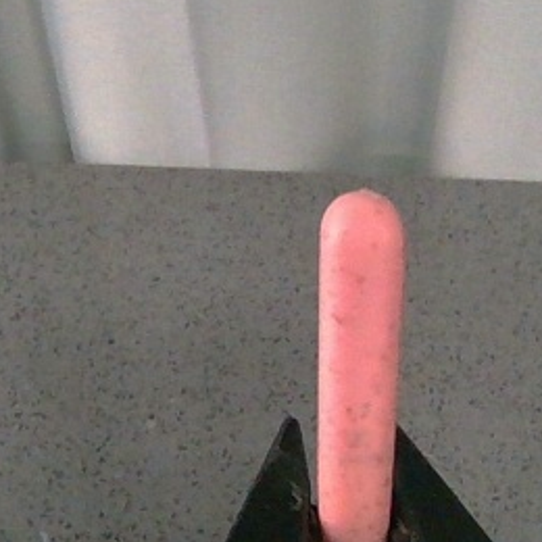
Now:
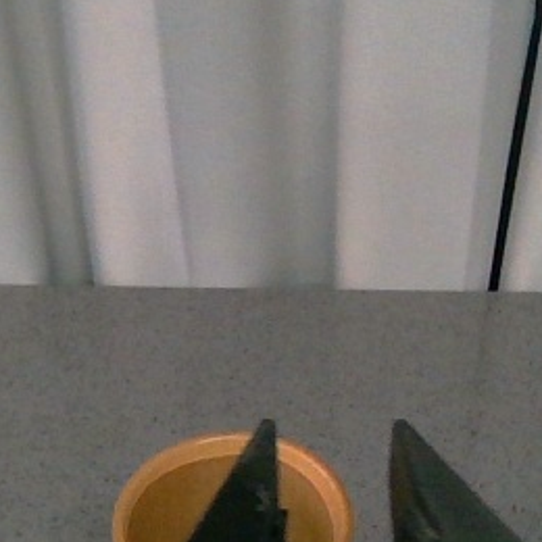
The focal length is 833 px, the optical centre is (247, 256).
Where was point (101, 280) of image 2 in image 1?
[79, 152]
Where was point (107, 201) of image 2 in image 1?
[81, 35]
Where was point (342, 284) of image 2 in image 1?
[448, 170]
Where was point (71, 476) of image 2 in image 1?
[9, 533]
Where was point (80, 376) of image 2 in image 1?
[36, 329]
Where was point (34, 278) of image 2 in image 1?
out of view
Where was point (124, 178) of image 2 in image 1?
out of view
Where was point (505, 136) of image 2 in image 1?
out of view
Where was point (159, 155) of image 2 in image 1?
out of view
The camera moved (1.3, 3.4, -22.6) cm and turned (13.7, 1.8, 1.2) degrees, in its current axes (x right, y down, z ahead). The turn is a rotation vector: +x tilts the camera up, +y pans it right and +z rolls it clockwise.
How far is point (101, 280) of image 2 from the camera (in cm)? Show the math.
Match in image 1: (79, 152)
Lens distortion: small
Corrected for the turn = (79, 152) rotated by (-13.7, -1.8, -1.2) degrees = (52, 356)
Disparity in y = 356 − 280 = 76 px
Pixels from centre = 356 − 256 = 100 px
Depth = (focal length × move down − pixels from centre × move ahead) / disparity = (833 × 3.4 − 100 × (-22.6)) / 76 = (2832.2 − (-2260)) / 76 = 5092.2 / 76 = 67.0 cm
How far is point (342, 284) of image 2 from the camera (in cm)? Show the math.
Match in image 1: (448, 170)
Lens distortion: small
Corrected for the turn = (448, 170) rotated by (-13.7, -1.8, -1.2) degrees = (421, 366)
Disparity in y = 366 − 284 = 82 px
Pixels from centre = 366 − 256 = 110 px
Depth = (focal length × move down − pixels from centre × move ahead) / disparity = (833 × 3.4 − 110 × (-22.6)) / 82 = (2832.2 − (-2486)) / 82 = 5318.2 / 82 = 64.9 cm
